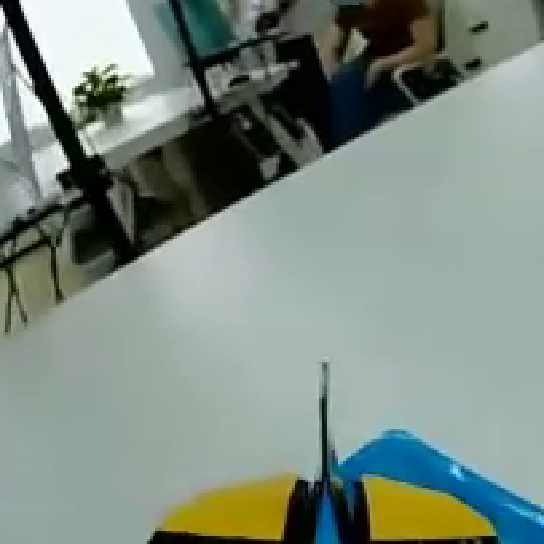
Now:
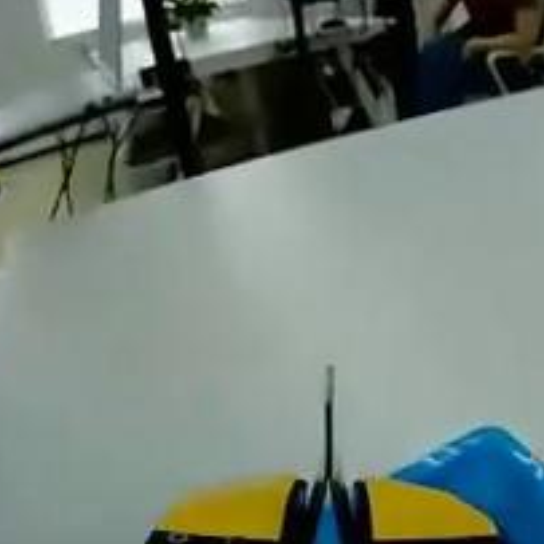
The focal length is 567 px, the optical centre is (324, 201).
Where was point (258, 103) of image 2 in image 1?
[188, 172]
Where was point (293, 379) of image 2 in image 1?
[249, 423]
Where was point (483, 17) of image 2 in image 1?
[380, 37]
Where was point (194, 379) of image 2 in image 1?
[162, 445]
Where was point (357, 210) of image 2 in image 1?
[284, 255]
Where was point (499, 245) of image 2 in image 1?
[419, 253]
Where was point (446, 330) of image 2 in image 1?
[380, 345]
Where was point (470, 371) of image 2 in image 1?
[407, 376]
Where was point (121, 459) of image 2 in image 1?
[112, 531]
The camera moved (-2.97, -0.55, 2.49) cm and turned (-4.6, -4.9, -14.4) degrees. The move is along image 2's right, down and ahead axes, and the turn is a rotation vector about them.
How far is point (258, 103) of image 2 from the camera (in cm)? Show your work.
In image 1: (188, 172)
Lens distortion: small
Corrected for the turn = (188, 172) rotated by (4.6, 4.9, 14.4) degrees = (254, 101)
Disparity in x = 254 − 258 = -4 px, too small to triangulate
Depth ≈ 272.5 cm
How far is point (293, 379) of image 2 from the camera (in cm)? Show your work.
In image 1: (249, 423)
Lens distortion: too large to triangulate
Depth ≈ 32.5 cm
